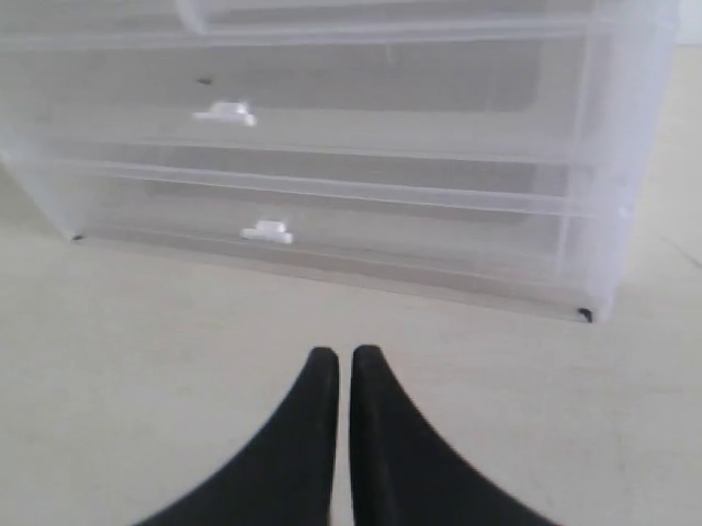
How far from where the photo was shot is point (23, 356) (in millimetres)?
324

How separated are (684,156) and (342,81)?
0.227 meters

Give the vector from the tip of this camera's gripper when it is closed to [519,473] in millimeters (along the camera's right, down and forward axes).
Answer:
(70, 64, 104)

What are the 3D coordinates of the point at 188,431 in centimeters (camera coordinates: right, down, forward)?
(-7.9, 9.3, 26.8)

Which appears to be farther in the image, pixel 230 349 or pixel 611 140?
pixel 230 349

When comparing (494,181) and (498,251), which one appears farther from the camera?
(498,251)

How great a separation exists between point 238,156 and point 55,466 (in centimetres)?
17.9

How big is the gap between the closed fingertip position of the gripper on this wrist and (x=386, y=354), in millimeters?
158

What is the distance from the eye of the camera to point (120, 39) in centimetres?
24.5

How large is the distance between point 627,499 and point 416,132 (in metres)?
0.171

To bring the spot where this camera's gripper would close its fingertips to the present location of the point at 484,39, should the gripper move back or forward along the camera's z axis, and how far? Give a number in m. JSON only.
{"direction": "forward", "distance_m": 0.081}

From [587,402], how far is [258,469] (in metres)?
0.207

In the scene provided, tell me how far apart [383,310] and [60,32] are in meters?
0.206

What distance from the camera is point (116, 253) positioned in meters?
0.372

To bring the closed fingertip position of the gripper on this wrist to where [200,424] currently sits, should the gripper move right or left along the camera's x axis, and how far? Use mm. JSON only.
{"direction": "left", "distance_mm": 73}

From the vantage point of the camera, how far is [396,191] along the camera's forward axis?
0.262 meters

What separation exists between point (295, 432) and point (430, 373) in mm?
191

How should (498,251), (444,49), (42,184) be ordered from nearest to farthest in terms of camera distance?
(444,49), (498,251), (42,184)

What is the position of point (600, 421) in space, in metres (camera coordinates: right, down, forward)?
(0.107, 0.076, 0.232)

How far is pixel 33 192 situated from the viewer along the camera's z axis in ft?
1.170

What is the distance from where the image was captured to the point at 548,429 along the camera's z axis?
23.4 cm

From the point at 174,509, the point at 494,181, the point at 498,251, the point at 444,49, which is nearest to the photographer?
the point at 174,509

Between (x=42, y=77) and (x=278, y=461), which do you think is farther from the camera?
(x=42, y=77)

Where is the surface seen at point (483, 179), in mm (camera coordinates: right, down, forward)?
(61, -28, 246)

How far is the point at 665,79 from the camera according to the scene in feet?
0.658

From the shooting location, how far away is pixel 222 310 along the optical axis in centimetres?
31.7

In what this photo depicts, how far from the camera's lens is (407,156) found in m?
0.252
